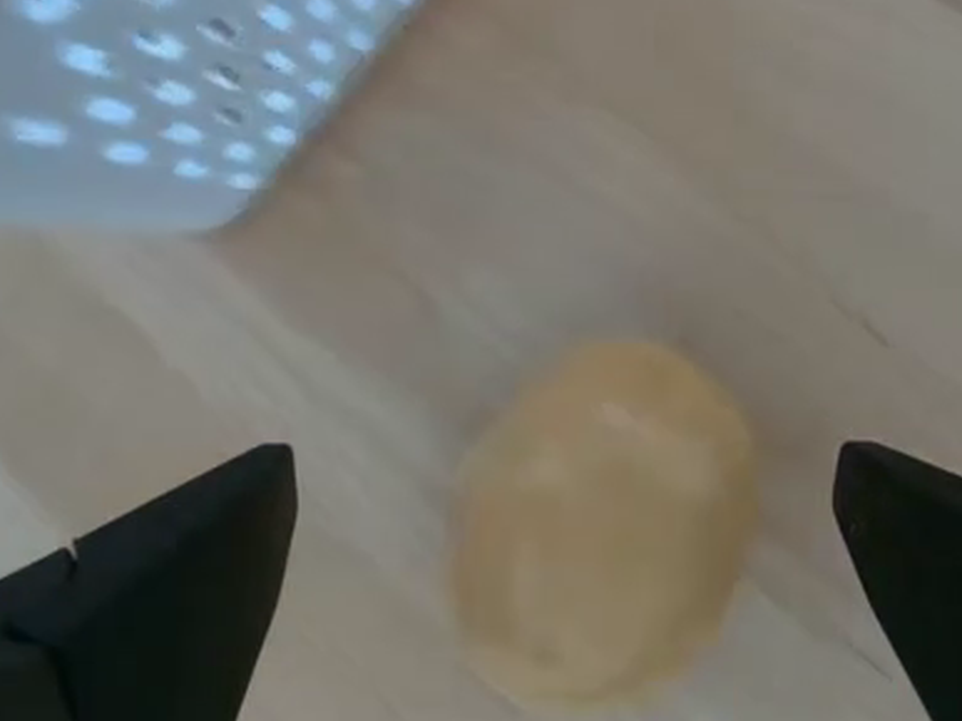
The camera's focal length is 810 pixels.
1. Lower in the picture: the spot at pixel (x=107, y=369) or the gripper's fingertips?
the gripper's fingertips
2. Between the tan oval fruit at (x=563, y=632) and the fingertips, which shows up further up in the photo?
the fingertips
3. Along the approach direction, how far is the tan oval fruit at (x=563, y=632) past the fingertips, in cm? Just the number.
2.0
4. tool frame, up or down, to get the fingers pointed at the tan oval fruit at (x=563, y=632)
down
